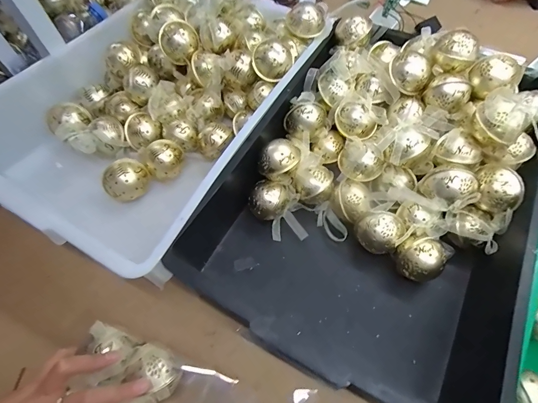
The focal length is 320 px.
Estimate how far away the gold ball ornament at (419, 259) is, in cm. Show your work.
Endpoints: (392, 254), (452, 254)
True size ≈ 7.5 cm
Size in the image = 452 - 392 = 60 px
Distance from the camera = focal length · true size / size in the image = 320 · 7.5 / 60 = 40.0 cm
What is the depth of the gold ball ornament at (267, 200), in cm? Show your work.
Endpoints: (248, 200), (290, 200)
True size ≈ 5.7 cm
Size in the image = 290 - 248 = 42 px
Distance from the camera = focal length · true size / size in the image = 320 · 5.7 / 42 = 43.4 cm
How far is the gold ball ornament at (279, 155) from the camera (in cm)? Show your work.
Endpoints: (260, 158), (300, 158)
True size ≈ 5.3 cm
Size in the image = 300 - 260 = 40 px
Distance from the camera = focal length · true size / size in the image = 320 · 5.3 / 40 = 42.4 cm
